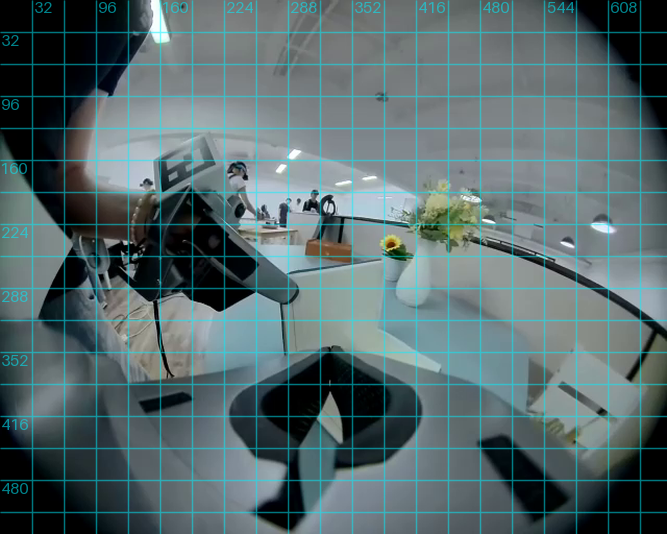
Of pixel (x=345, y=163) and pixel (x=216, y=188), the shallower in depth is pixel (x=216, y=188).
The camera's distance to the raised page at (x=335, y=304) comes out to 0.16 meters.
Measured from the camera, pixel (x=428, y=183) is 0.35 meters away.
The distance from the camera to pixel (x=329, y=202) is 1.20 meters.
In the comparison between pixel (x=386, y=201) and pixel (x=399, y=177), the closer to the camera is pixel (x=399, y=177).
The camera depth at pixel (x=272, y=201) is 4.72 meters.
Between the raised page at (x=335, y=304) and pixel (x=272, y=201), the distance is 5.46 meters.
